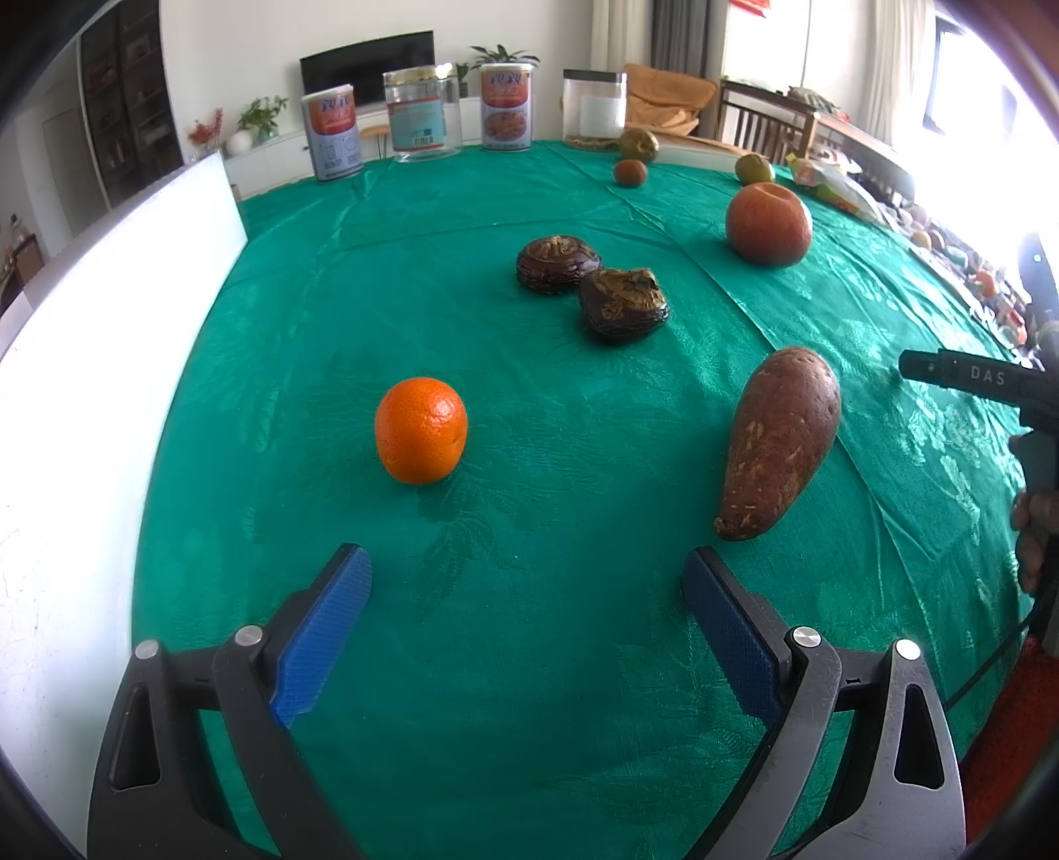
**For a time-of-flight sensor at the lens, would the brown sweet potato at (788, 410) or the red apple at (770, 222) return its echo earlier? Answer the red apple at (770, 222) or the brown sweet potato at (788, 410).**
The brown sweet potato

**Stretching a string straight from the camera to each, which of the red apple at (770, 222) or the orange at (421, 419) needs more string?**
The red apple

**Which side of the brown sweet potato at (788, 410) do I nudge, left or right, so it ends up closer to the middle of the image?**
Right

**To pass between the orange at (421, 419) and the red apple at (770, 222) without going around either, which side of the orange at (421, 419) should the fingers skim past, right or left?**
Right

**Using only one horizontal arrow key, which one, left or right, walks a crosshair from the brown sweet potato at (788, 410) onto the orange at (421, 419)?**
Left

